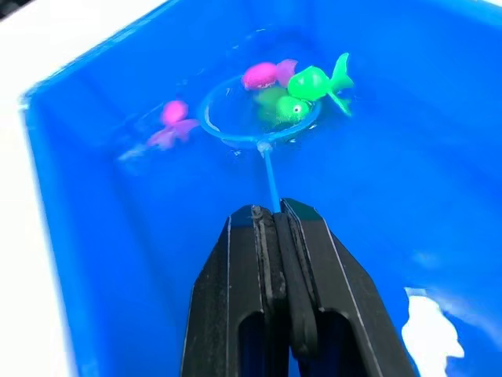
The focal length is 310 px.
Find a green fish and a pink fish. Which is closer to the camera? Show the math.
Green fish: at (311, 84), depth ~ 16.6 cm
Pink fish: at (178, 127), depth ~ 21.2 cm
Compare the depths: 16.6 < 21.2
Answer: green fish
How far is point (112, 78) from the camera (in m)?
0.198
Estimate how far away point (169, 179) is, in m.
0.195
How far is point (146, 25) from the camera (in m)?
0.189
